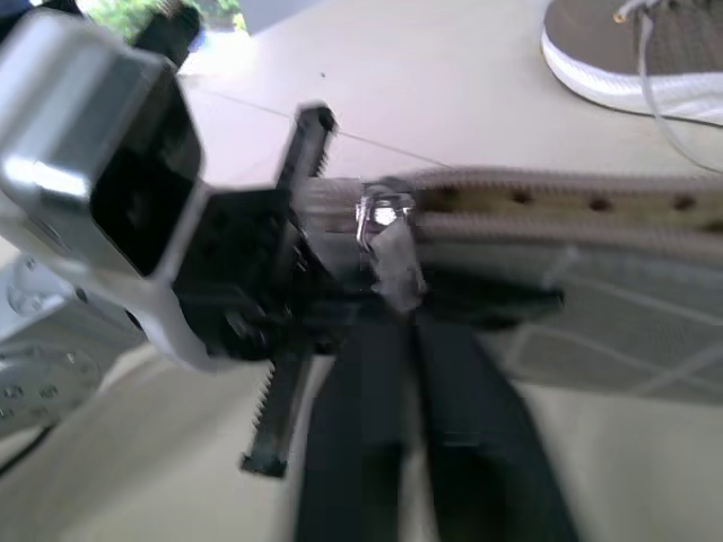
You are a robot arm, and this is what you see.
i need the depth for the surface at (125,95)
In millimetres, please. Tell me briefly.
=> The camera is separated from the surface at (125,95) by 85 millimeters.
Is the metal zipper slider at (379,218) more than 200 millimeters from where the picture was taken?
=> no
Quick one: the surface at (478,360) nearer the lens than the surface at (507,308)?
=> yes
